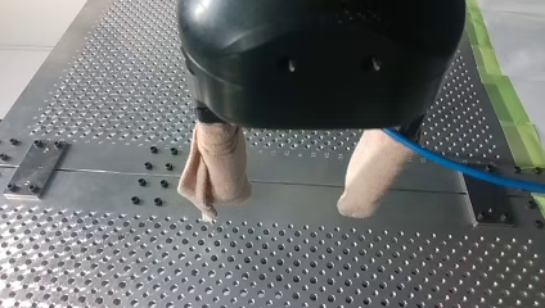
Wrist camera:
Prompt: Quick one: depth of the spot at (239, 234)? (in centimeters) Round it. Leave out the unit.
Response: 49

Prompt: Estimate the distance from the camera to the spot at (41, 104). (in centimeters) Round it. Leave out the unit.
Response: 64

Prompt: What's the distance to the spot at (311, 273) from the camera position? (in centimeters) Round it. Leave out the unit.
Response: 46

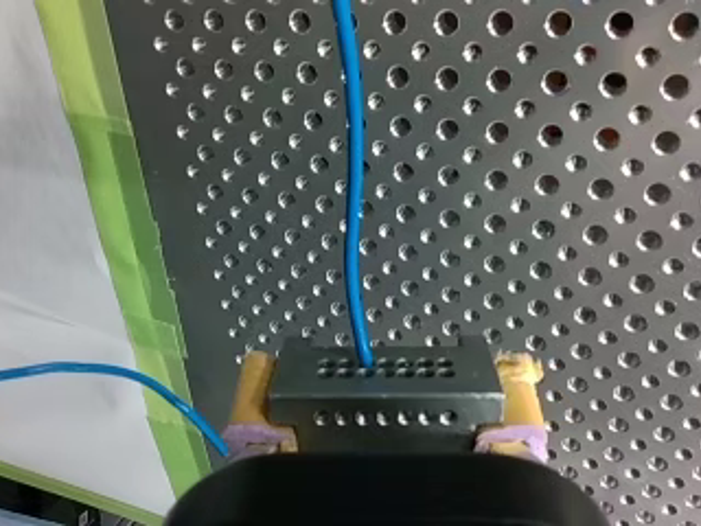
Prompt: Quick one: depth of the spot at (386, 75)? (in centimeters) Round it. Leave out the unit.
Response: 26

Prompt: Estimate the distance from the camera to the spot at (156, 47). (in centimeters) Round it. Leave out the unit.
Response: 30

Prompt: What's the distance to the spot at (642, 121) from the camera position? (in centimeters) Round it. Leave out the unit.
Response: 23

